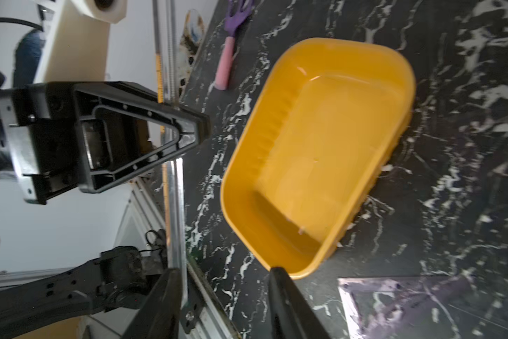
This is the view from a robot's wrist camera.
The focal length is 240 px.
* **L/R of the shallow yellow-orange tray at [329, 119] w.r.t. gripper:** right
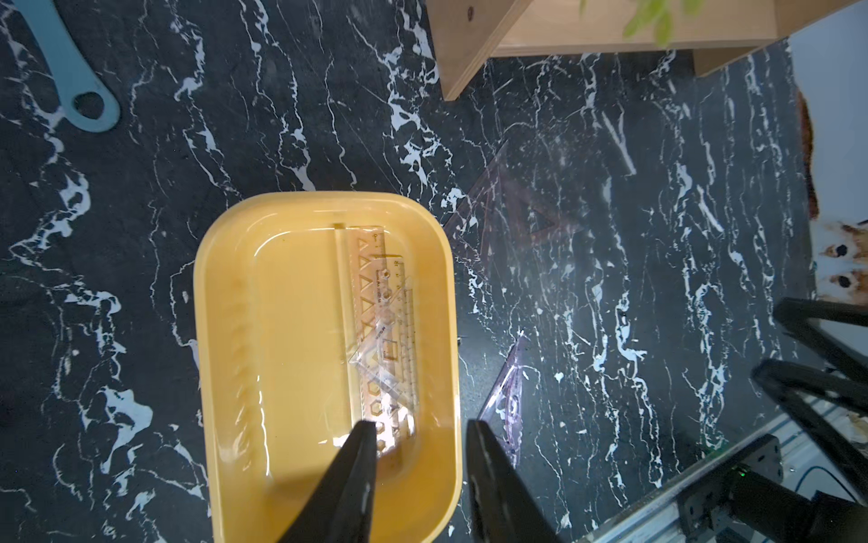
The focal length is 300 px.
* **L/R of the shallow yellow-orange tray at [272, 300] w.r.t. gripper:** left
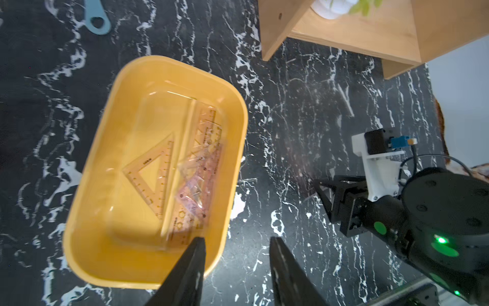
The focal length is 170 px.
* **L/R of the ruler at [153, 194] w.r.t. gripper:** left
